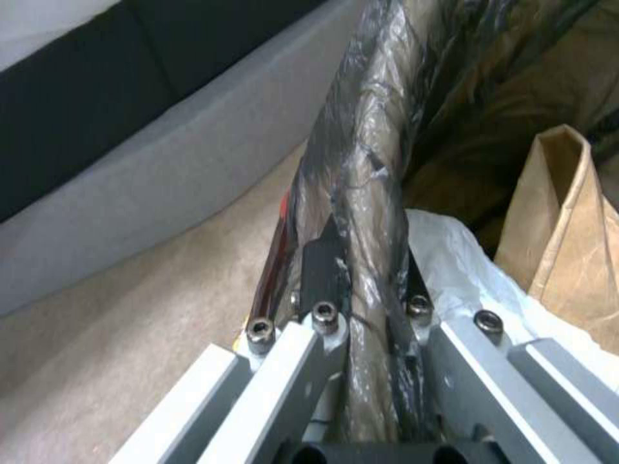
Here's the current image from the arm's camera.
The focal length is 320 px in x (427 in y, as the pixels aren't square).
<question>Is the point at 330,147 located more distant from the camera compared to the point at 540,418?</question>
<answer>yep</answer>
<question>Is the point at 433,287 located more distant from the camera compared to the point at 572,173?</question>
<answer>nope</answer>
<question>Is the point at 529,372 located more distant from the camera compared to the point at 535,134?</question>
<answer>nope</answer>
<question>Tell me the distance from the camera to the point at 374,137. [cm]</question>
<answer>11.5cm</answer>
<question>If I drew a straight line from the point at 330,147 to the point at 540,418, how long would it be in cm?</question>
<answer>12.1cm</answer>
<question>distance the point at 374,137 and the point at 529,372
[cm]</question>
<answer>7.1cm</answer>
